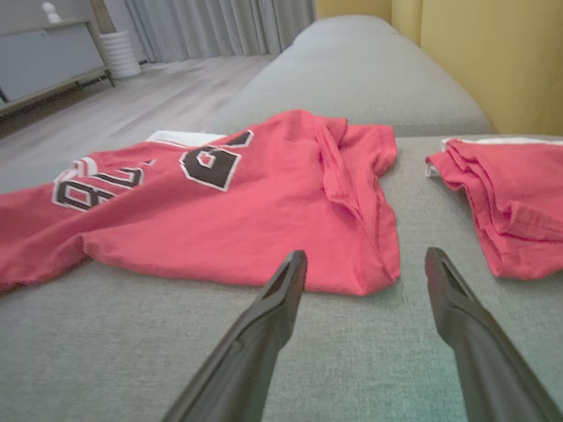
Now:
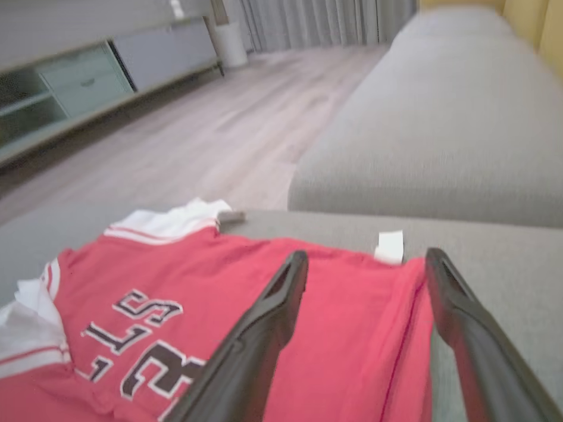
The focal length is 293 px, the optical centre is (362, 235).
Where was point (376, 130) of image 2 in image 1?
[281, 91]
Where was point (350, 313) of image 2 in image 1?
[266, 173]
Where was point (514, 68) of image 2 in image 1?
[397, 52]
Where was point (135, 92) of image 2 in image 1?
[6, 103]
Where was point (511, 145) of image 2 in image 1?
[394, 94]
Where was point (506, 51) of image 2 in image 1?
[391, 43]
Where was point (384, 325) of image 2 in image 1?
[294, 172]
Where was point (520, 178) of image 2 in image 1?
[402, 113]
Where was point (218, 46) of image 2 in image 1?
[104, 55]
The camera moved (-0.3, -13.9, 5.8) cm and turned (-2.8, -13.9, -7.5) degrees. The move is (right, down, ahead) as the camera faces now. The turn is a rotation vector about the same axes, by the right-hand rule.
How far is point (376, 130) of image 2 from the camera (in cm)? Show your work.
In image 1: (281, 91)
Lens distortion: small
With the camera's turn undone = (281, 91) rotated by (2.8, 13.9, 7.5) degrees = (373, 73)
Shift in y = 73 - 130 = -57 px
Pixels from centre = 73 - 235 = -162 px
Depth = (focal length · move down - pixels from centre · move ahead) / shift = (293 · (-13.9) - (-162) · 5.8) / (-57) = (-4072.7 - (-939.6)) / (-57) = -3133.1 / (-57) = 55.0 cm
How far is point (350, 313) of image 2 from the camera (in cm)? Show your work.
In image 1: (266, 173)
Lens distortion: small
With the camera's turn undone = (266, 173) rotated by (2.8, 13.9, 7.5) degrees = (349, 154)
Shift in y = 154 - 313 = -159 px
Pixels from centre = 154 - 235 = -81 px
Depth = (focal length · move down - pixels from centre · move ahead) / shift = (293 · (-13.9) - (-81) · 5.8) / (-159) = (-4072.7 - (-469.8)) / (-159) = -3602.9 / (-159) = 22.7 cm
